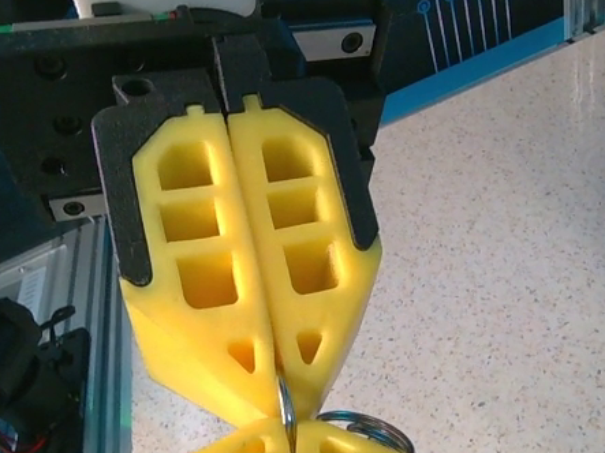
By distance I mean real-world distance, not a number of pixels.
Operator: What's the distance between point (23, 173) and point (256, 334)? Roughly is fine.
Robot: Approximately 80 mm
Operator: Give me the range from the camera to point (515, 238). Roughly is fine.
Robot: Approximately 502 mm
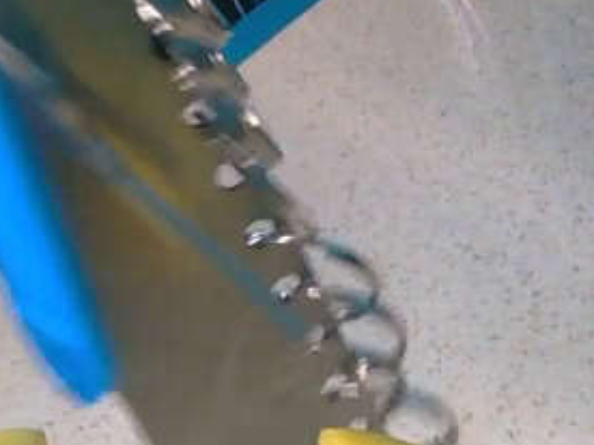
Operator: What's the distance between point (485, 428) and point (444, 248)? Roughly is fine.
Robot: Approximately 115 mm
Operator: Give me the range from the camera to point (255, 37). Roughly is fine.
Robot: Approximately 769 mm
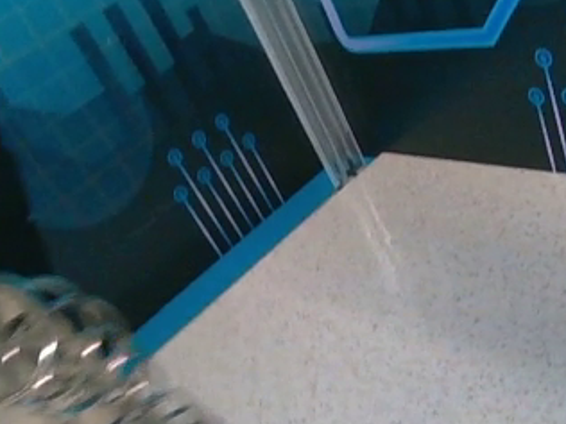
Operator: What's the distance between point (402, 233) and point (563, 399)? Roughly is fine.
Robot: Approximately 292 mm
Operator: Give me the range from the camera to point (489, 56). Roughly is fine.
Robot: Approximately 668 mm
